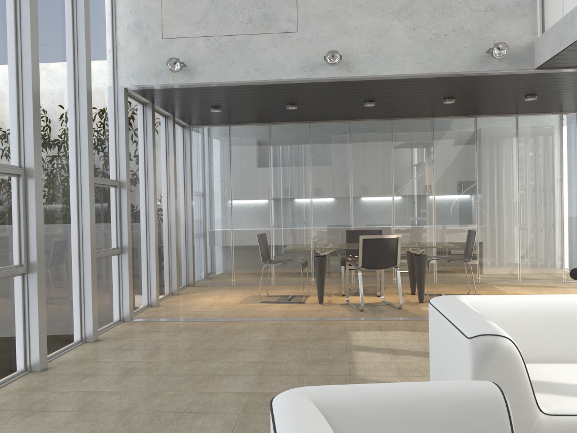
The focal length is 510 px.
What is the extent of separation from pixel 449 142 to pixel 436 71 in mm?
2895

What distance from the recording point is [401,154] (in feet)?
27.2

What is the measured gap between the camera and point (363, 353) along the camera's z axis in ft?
14.3

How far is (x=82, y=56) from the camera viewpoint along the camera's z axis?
4.93 meters

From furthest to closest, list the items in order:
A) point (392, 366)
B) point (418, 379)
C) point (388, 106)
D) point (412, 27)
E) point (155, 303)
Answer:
point (388, 106)
point (155, 303)
point (412, 27)
point (392, 366)
point (418, 379)

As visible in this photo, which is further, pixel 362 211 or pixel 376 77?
pixel 362 211

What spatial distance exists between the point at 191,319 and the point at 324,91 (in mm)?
3164

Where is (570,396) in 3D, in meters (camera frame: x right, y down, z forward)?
(1.25, 0.80, 2.25)

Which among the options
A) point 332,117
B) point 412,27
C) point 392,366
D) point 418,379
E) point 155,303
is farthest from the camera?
point 332,117

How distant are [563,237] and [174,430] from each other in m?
7.28

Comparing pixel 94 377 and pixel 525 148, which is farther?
pixel 525 148

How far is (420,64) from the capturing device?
557 cm

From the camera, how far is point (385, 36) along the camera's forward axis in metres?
5.59

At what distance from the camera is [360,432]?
55.1 inches

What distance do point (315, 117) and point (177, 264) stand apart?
10.3 feet

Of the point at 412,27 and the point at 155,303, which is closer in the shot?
the point at 412,27

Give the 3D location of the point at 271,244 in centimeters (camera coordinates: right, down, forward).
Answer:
(-29, 47, 852)

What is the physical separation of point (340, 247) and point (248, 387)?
3.30 meters

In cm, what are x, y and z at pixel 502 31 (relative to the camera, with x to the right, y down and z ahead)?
(230, -199, 550)

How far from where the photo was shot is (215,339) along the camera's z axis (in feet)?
16.3

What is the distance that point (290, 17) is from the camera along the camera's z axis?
18.6 feet

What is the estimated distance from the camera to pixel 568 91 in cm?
659

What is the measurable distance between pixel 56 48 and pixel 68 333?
2600 millimetres
